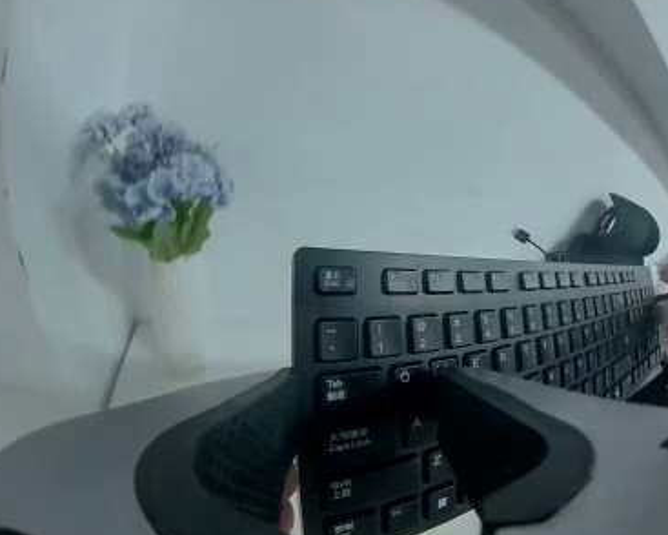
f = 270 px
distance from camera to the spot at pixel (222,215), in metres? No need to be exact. ~0.37 m.
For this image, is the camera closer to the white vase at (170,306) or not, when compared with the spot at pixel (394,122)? Yes.
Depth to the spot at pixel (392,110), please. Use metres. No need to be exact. ~0.35 m.
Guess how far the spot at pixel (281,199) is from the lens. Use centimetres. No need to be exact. ~38 cm.
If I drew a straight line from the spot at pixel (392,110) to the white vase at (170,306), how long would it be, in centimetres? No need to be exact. ~39 cm.
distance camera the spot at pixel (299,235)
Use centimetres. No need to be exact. ~42 cm.
